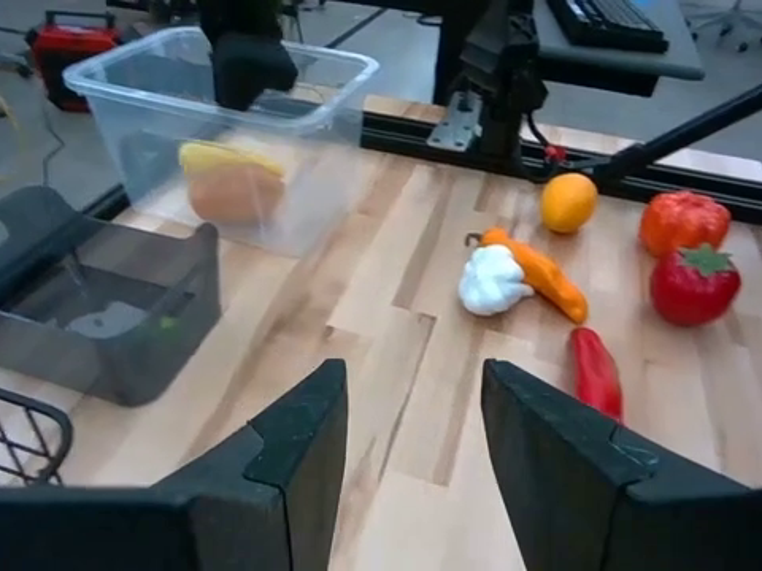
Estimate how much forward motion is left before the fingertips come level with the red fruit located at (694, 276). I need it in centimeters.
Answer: 31.0 cm.
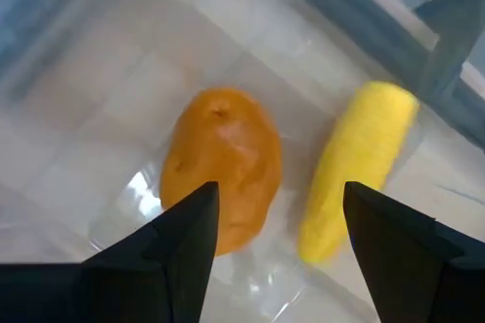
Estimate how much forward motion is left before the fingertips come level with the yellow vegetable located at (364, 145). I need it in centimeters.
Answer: 7.7 cm.
